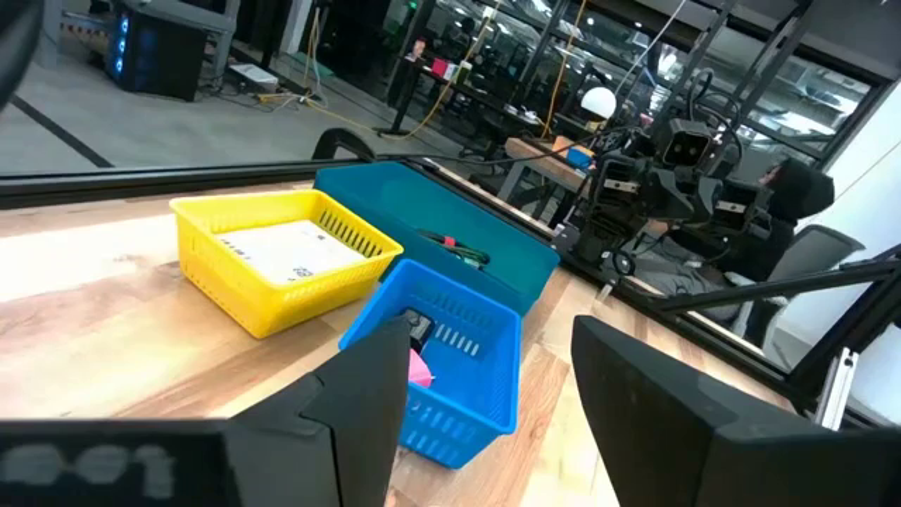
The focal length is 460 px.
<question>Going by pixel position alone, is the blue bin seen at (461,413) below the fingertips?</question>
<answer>yes</answer>
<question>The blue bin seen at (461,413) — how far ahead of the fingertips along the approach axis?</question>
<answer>11.8 cm</answer>
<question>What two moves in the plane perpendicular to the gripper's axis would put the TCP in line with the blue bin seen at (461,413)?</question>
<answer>0.6 cm left, 11.6 cm down</answer>
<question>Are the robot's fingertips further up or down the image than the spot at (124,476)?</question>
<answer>up</answer>
